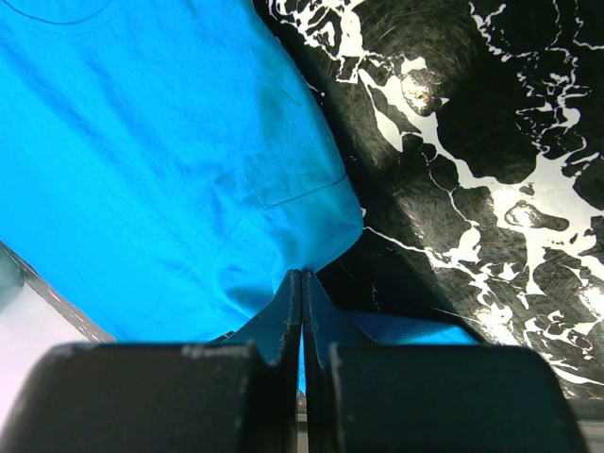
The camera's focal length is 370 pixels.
Could you estimate how far the surface at [183, 186] is from the camera? -> Around 20.4 centimeters.
What's the range from the camera to the surface at [417, 96]? -> Depth: 11.5 centimeters.
What depth would a depth sensor at the camera report for the surface at [495, 251]? -> Around 13.4 centimeters.
I need to know: is the surface at [307, 264] nearer the camera than the surface at [92, 286] is? Reply YES or NO. -> YES
Does the surface at [89, 219] appear closer to the camera than the surface at [475, 309] in this picture? Reply YES or NO. -> NO
